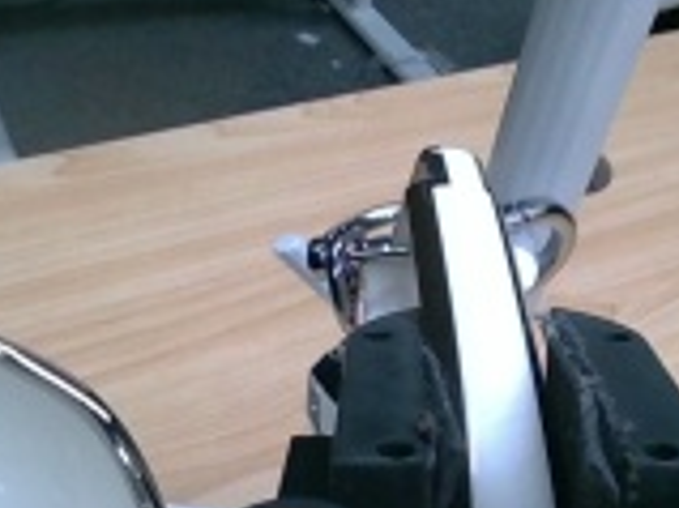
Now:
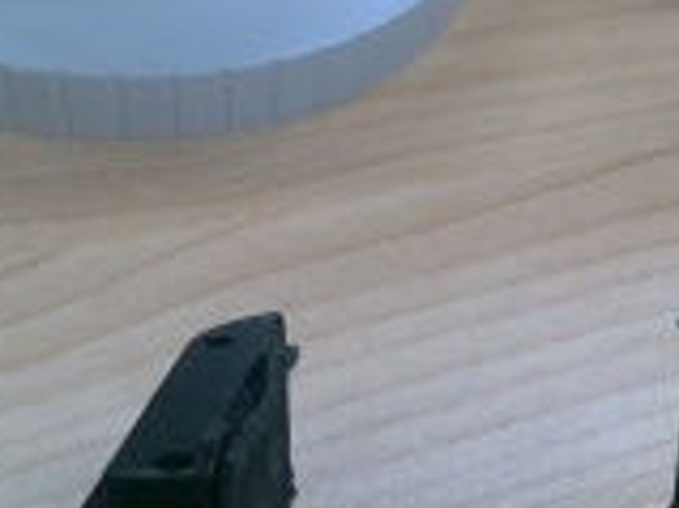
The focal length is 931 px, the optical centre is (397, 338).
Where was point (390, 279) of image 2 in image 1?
out of view
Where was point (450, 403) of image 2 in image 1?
out of view
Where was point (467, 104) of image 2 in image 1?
out of view
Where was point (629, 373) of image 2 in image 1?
out of view
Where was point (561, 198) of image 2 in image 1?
out of view
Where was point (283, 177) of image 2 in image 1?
out of view
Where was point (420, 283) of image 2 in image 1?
out of view
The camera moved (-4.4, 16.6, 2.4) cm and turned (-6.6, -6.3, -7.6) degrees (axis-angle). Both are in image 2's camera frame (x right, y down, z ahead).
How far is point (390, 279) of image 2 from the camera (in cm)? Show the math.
Same point in image 1: out of view, so can't triangulate
Depth by eye ≈ 17.1 cm
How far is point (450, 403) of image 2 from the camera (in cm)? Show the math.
Same point in image 1: out of view, so can't triangulate
Depth by eye ≈ 15.7 cm
